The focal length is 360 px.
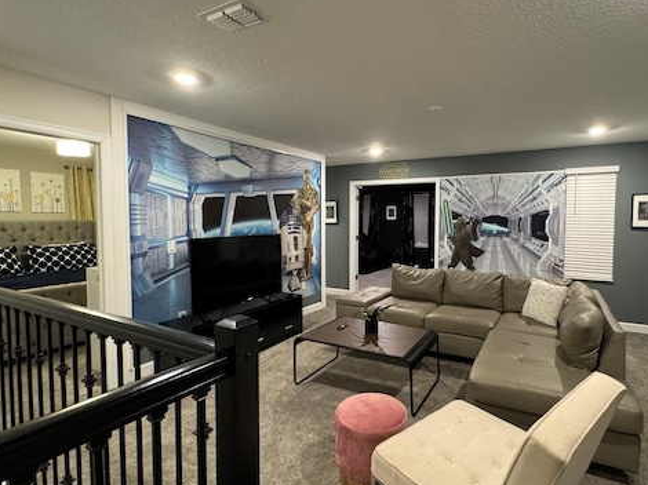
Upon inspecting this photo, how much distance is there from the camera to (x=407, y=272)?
14.6 feet

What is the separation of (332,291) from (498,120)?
4.35 metres

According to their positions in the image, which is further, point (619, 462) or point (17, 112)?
point (17, 112)

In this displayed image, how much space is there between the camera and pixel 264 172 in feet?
15.9

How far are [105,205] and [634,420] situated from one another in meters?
4.02

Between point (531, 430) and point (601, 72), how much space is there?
2.46m

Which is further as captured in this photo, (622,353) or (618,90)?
(618,90)

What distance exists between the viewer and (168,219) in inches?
149

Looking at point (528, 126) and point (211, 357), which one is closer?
point (211, 357)

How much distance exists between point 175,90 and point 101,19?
1.04m

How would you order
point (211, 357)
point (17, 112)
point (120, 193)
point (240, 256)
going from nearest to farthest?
point (211, 357) < point (17, 112) < point (120, 193) < point (240, 256)

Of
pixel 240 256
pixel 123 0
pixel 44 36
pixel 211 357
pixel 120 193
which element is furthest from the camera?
pixel 240 256

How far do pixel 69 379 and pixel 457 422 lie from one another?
12.3 ft

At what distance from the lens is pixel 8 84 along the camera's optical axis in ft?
9.00

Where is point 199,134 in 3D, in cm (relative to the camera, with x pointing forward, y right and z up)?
(401, -129, 116)

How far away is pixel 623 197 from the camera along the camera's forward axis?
425cm

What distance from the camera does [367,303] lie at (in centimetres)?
412

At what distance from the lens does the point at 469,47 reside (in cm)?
200

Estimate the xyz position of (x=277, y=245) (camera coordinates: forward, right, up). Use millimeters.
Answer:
(4824, -562, -39)

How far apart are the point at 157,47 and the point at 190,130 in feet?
5.55

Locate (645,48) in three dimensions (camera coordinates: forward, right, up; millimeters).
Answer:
(1868, 1912, 1150)

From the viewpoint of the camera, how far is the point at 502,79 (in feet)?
7.93

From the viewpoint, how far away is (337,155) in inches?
224
